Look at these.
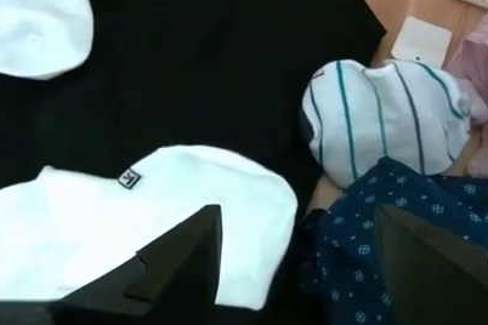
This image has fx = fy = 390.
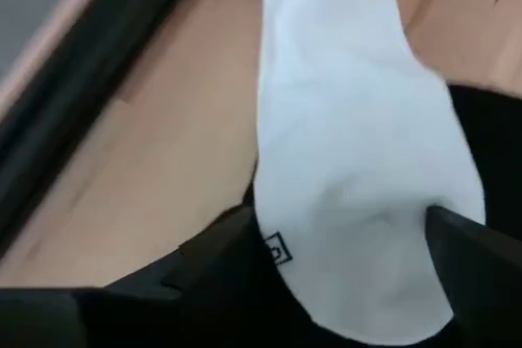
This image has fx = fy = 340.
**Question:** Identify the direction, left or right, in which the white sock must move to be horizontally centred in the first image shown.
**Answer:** Right.

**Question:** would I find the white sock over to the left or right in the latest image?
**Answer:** Right.

